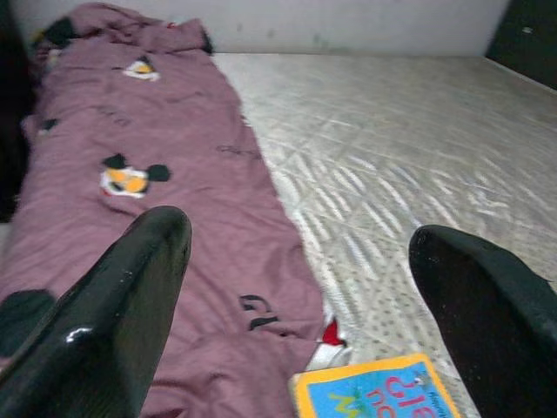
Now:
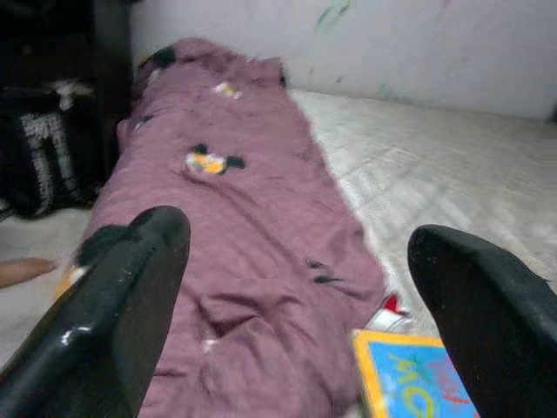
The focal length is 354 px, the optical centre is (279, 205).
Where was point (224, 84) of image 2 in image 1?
[139, 63]
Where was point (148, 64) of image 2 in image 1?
[42, 43]
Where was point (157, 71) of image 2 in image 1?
[56, 52]
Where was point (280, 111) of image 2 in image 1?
[206, 90]
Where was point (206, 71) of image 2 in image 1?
[115, 47]
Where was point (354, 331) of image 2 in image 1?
[294, 377]
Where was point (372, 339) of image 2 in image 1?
[313, 380]
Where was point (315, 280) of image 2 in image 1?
[250, 326]
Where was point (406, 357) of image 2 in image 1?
[347, 393]
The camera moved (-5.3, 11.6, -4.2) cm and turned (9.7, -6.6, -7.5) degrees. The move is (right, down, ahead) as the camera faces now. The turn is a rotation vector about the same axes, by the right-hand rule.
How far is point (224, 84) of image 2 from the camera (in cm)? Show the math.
Match in image 1: (139, 63)
Lens distortion: small
With the camera's turn undone = (139, 63) rotated by (-9.7, 6.6, 7.5) degrees = (204, 119)
Shift in y = 119 − 84 = 35 px
Pixels from centre = 119 − 205 = -86 px
Depth = (focal length × move down − pixels from centre × move ahead) ÷ shift = (354 × 11.6 − (-86) × (-4.2)) ÷ 35 = (4106.4 − 361.2) ÷ 35 = 3745.2 ÷ 35 = 107.0 cm
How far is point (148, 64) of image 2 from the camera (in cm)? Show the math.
Match in image 1: (42, 43)
Lens distortion: small
With the camera's turn undone = (42, 43) rotated by (-9.7, 6.6, 7.5) degrees = (126, 95)
Shift in y = 95 − 64 = 31 px
Pixels from centre = 95 − 205 = -110 px
Depth = (focal length × move down − pixels from centre × move ahead) ÷ shift = (354 × 11.6 − (-110) × (-4.2)) ÷ 31 = (4106.4 − 462) ÷ 31 = 3644.4 ÷ 31 = 117.6 cm
